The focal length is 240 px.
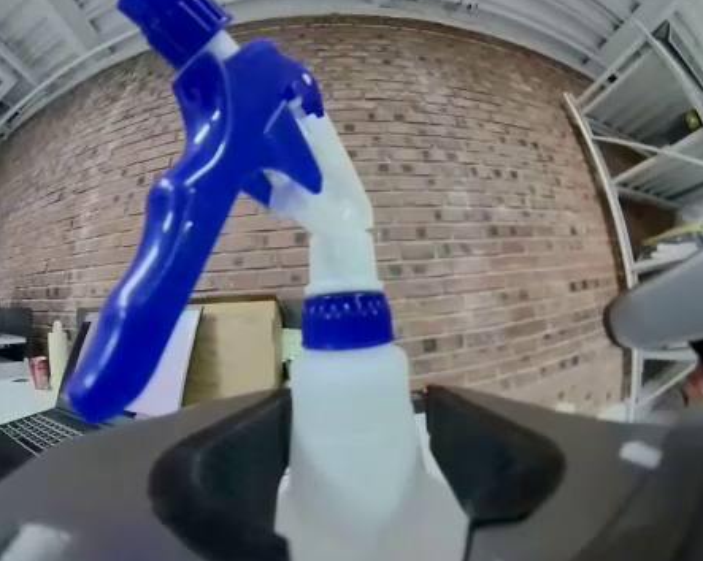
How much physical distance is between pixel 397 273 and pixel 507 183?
56.4 centimetres

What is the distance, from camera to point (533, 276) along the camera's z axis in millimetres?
718

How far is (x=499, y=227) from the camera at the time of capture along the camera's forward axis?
2.391 ft

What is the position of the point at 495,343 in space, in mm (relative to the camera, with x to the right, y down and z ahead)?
(453, 201, 677)

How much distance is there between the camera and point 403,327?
663 millimetres

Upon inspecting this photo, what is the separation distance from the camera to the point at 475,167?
0.751 meters

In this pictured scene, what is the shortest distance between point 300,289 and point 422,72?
1.027 metres

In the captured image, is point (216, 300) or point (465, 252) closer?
point (216, 300)

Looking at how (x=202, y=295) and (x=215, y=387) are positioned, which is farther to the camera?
(x=202, y=295)

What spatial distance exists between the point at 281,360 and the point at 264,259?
327 mm

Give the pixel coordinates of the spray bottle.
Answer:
[348,406]

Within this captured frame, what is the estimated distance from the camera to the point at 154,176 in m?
0.665

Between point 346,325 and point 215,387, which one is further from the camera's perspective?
point 215,387

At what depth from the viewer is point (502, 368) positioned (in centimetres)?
66.7

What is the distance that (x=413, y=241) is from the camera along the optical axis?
69.9 centimetres

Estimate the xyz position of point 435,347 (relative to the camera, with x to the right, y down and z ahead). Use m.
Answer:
(0.243, 0.197, 0.661)

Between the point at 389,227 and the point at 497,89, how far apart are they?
93.2 cm

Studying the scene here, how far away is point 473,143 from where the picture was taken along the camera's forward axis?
2.508 feet
